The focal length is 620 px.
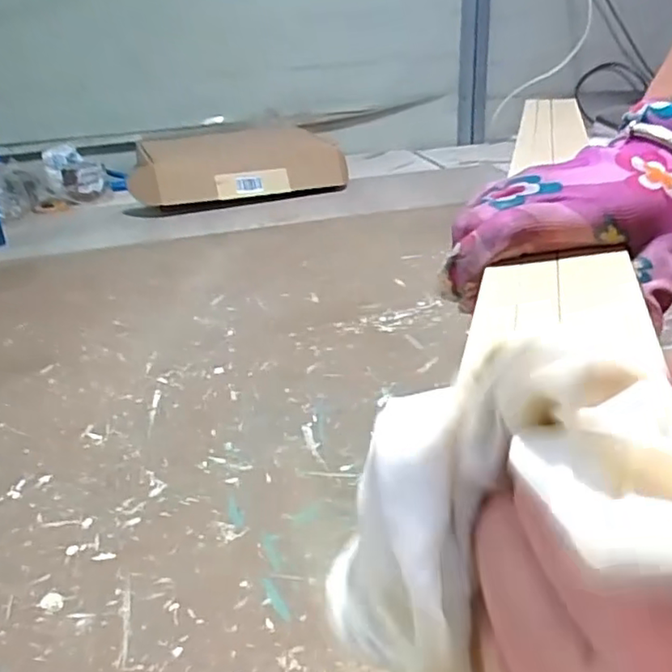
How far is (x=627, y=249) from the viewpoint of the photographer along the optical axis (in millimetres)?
286

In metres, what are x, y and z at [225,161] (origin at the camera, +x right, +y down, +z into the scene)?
(-0.221, -0.348, 1.232)

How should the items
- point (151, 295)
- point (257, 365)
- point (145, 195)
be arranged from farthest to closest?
point (145, 195)
point (151, 295)
point (257, 365)

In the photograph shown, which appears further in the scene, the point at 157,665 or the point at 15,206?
the point at 15,206

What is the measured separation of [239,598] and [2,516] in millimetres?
201

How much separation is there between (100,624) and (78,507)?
115 millimetres

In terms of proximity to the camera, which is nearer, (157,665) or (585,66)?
(157,665)

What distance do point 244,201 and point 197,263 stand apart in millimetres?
332

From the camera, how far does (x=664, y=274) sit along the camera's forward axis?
27.9 centimetres

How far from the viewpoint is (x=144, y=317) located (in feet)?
2.48

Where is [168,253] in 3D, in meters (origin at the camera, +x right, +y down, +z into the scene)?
(-0.264, -0.130, 0.970)

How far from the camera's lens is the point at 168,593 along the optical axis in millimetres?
371

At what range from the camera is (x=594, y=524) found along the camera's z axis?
8.9 centimetres

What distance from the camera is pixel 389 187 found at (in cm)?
132.7

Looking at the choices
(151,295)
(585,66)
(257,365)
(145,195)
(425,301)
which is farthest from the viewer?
(585,66)

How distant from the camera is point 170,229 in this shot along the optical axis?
3.963 feet

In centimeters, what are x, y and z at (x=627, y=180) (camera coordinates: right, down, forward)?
(13.8, -7.4, 29.2)

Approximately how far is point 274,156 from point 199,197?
17.8cm

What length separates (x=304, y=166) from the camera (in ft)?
4.04

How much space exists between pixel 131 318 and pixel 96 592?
17.16 inches

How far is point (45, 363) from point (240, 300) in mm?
235

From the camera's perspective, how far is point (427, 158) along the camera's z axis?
5.003 feet

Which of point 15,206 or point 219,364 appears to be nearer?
point 219,364
